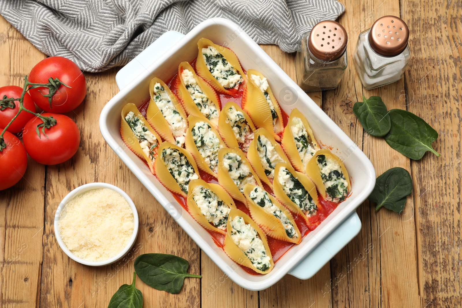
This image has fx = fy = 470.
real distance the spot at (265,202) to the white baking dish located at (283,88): 4.5 inches
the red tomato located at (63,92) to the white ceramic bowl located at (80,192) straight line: 4.1 inches
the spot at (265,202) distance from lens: 18.7 inches
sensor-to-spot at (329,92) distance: 20.2 inches
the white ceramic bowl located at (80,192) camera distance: 19.2 inches
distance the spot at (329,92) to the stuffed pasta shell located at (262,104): 3.5 inches
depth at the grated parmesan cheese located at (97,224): 19.2 inches
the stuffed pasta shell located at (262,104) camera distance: 18.5 inches
